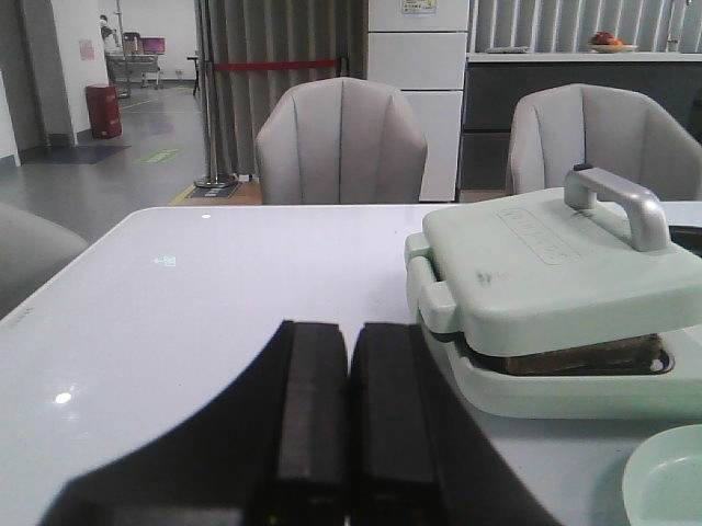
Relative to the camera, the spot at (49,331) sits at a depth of 53.4 cm.
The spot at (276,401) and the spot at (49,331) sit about 53.7 cm from each other.
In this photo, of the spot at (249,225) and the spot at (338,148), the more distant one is the spot at (338,148).
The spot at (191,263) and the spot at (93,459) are 34.7 cm apart.
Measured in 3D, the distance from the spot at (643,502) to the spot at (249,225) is 64.0 cm.
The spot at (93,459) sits 36.9 cm from the camera.
